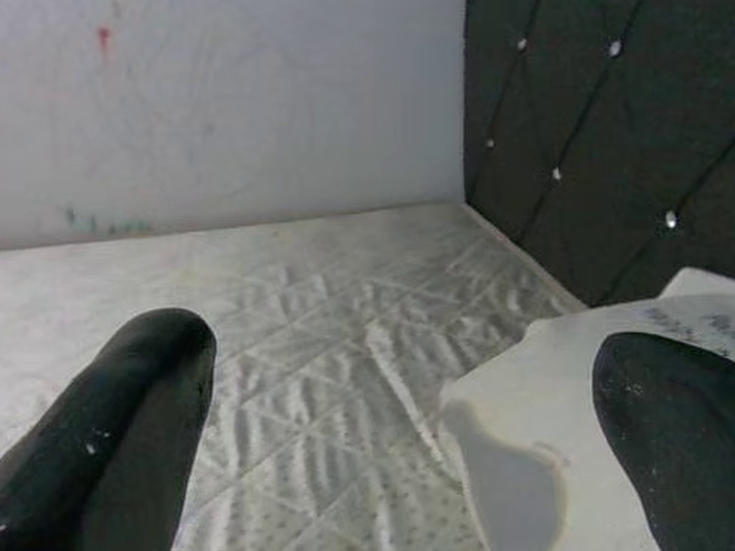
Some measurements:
1. From this vantage point, how far off is the point at <542, 494> (cm)?
40.8 centimeters
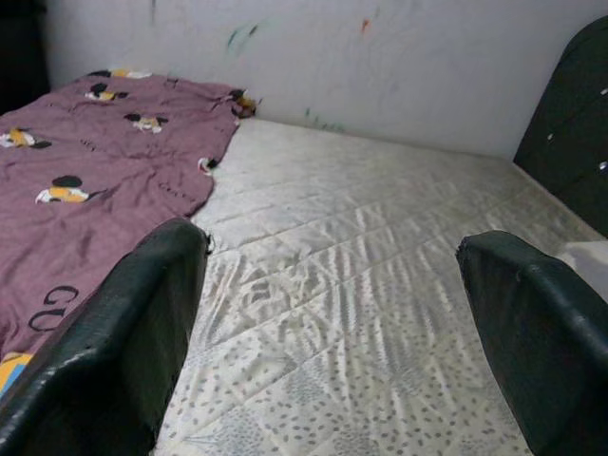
2. From this vantage point, how far off is the point at <90, 177> (cm)?
85.8 centimeters
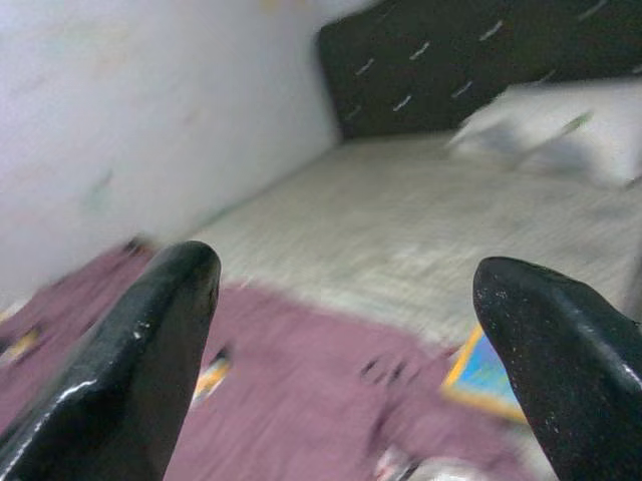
3. From this vantage point, how far off is the point at <416, 298> (cm)?
77.4 centimeters
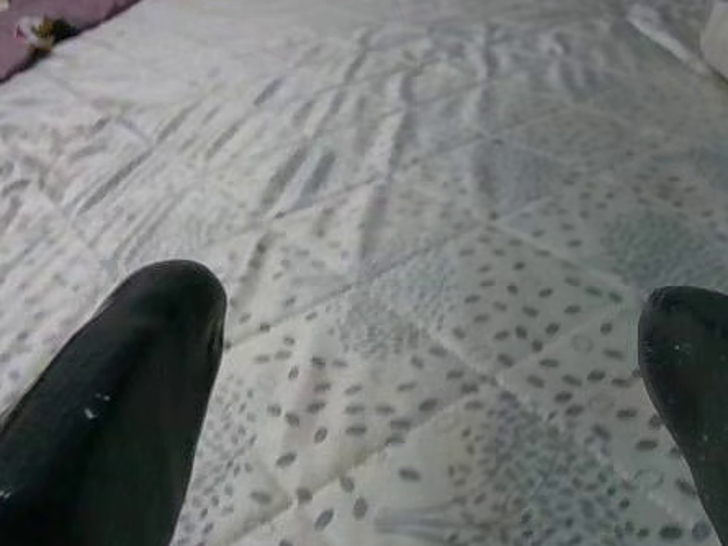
4. From this vantage point, how far off is the point at <635, 450> (cm)?
25.2 centimeters
